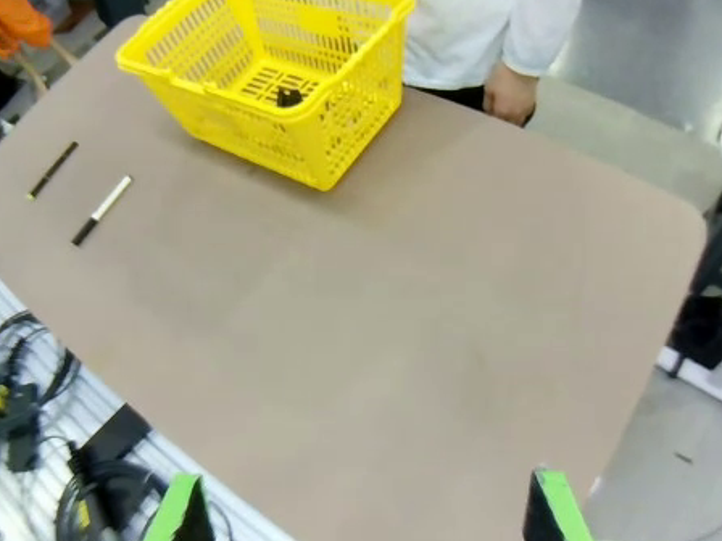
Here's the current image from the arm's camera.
Measured from the camera, the farther of the surface at (x=432, y=12) and the surface at (x=500, y=342) is the surface at (x=432, y=12).
Measured from the camera, the farther of the basket seen at (x=269, y=47) and the surface at (x=350, y=533) is the basket seen at (x=269, y=47).
Measured from the camera, the farther of the surface at (x=115, y=181) and the surface at (x=474, y=173) is the surface at (x=115, y=181).
